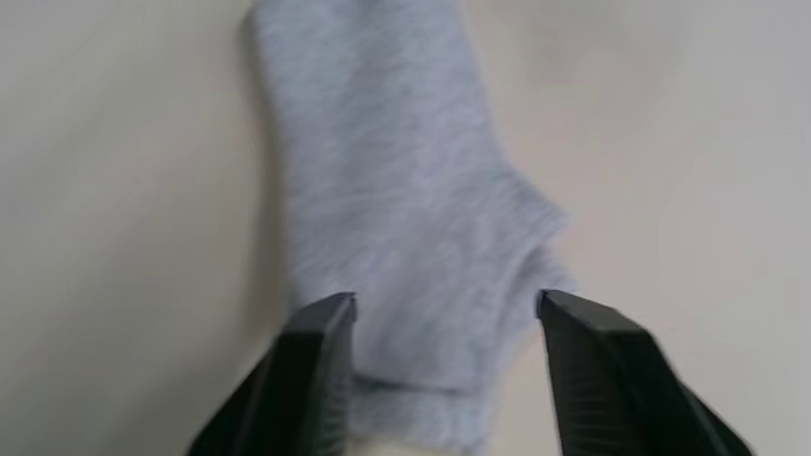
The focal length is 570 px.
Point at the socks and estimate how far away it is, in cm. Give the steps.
Pixel: (390, 168)
Endpoints: (284, 198), (510, 164)
Size in pixels = √((510 − 284)² + (198 − 164)²) = 229 px
Real size ≈ 6.7 cm
Distance = focal length × real size ÷ size in pixels = 570 × 6.7 ÷ 229 = 16.7 cm
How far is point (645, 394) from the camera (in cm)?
6.6
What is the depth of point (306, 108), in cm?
16.4
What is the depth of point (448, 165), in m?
0.164
